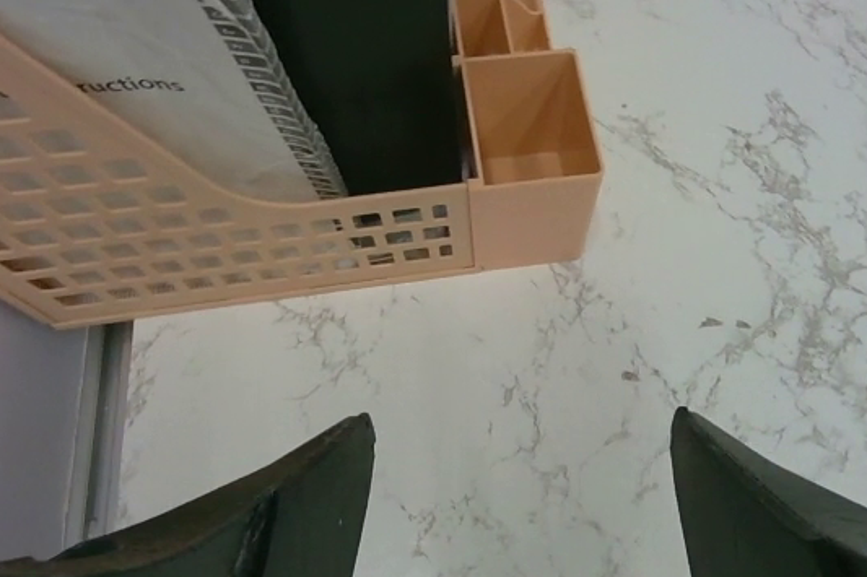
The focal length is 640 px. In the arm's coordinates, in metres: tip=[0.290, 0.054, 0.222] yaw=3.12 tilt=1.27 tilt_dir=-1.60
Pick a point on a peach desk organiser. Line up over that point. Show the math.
Peach desk organiser: at (114, 233)
Going straight down, the gripper lands at: (524, 532)
Offset right in the picture ~ -0.195 m
Offset up in the picture ~ 0.128 m
Picture right, in the arm's axes = (cos(yaw), sin(yaw)) = (cos(3.12), sin(3.12)) = (-1.000, 0.022)
Picture up, in the arm's axes = (-sin(yaw), cos(yaw)) = (-0.022, -1.000)
Move = offset right * picture right + offset up * picture up = -0.195 * (-1.000, 0.022) + 0.128 * (-0.022, -1.000) = (0.192, -0.132) m
Goal = tip + move = (0.290, 0.054) + (0.192, -0.132) = (0.482, -0.078) m
Distance to move = sqrt(0.192**2 + (-0.132)**2) = 0.233 m
Lined up already (within 0.02 m)? 0.233 >= 0.02, so no
